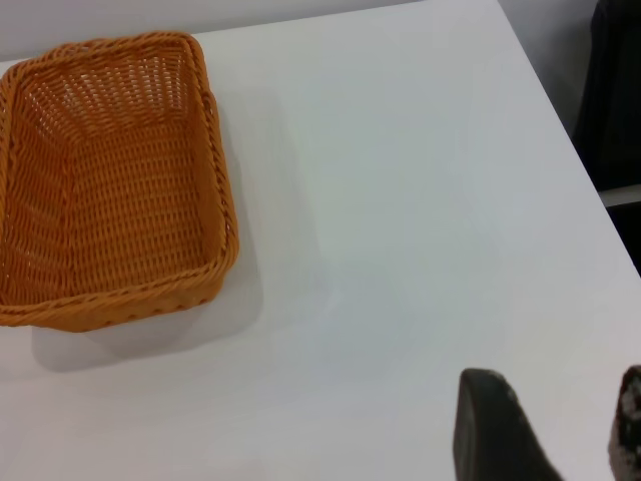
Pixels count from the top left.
The point at (143, 252): more than 30 cm from the lens or not? Yes or no? yes
How far is the point at (114, 96) from me, looking through this camera in cm? 63
Let me know whether the point at (371, 314) is farther from the camera than 100 cm. Yes or no? no
How far do you reckon the point at (477, 143) is from the point at (365, 134) in cm? 11
Give me the depth of the point at (477, 143). I need it in cm. 61
Camera-to-point at (365, 134) range in cm? 62
